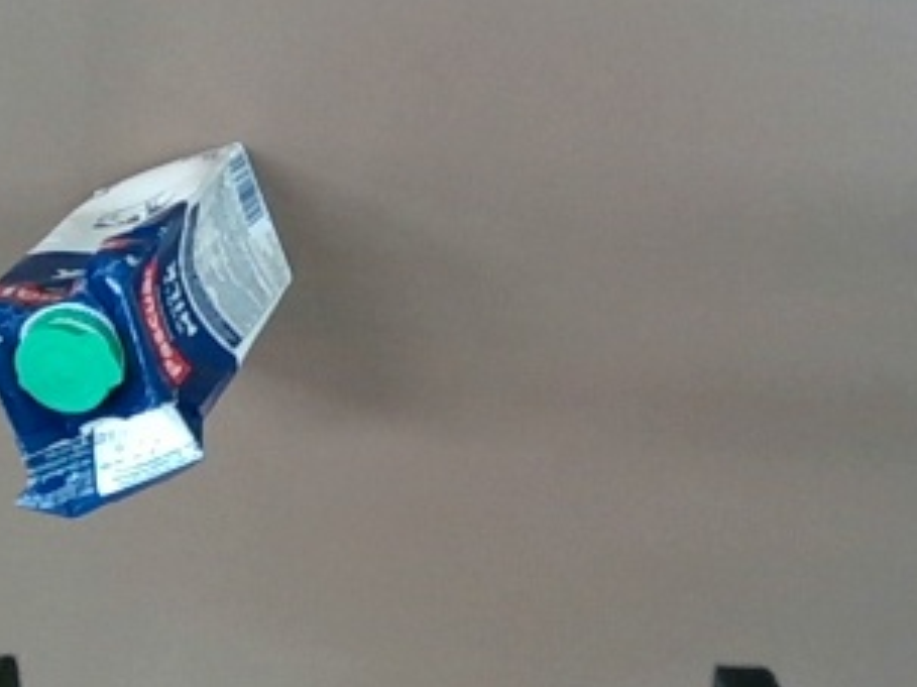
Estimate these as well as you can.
How far is the green cap at pixel [68, 346] from me, looking through this camera?
Answer: Roughly 36 cm
What's the green cap at pixel [68, 346]'s width?
Answer: Roughly 3 cm
